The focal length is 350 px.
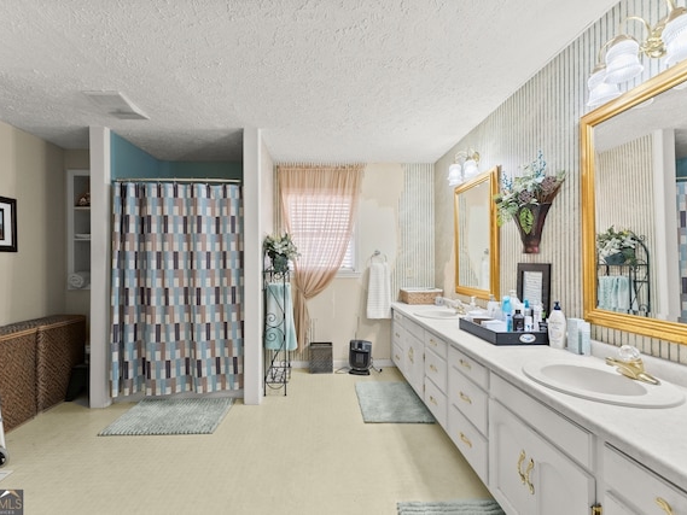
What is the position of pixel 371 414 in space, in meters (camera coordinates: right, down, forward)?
(0.23, 1.34, 2.98)

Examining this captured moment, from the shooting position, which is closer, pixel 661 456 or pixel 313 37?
pixel 661 456

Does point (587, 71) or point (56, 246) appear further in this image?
point (56, 246)

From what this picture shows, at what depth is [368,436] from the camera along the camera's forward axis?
2645 millimetres

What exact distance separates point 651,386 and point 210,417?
292 centimetres

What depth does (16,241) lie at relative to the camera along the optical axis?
3.06 meters

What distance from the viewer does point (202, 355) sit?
10.5ft

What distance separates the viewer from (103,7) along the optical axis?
1.65 meters

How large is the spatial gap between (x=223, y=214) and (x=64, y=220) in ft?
6.11

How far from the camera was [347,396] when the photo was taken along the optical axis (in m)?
3.42

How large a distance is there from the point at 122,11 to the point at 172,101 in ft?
3.21

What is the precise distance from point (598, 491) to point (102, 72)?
328 cm

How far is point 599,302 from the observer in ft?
6.08

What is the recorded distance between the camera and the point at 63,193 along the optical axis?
141 inches

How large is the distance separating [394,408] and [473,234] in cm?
176

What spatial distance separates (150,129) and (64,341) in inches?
84.7

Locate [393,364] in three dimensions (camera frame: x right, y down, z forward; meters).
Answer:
(0.61, 1.34, 4.34)

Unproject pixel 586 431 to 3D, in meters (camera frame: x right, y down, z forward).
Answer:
(0.81, 0.58, 1.19)

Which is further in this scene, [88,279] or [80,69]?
[88,279]

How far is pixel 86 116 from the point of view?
2.85 meters

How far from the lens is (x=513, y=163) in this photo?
2.67 m

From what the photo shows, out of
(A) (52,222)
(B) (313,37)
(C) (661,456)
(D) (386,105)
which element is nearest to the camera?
(C) (661,456)

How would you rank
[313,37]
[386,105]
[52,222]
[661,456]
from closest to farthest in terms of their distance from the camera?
[661,456]
[313,37]
[386,105]
[52,222]
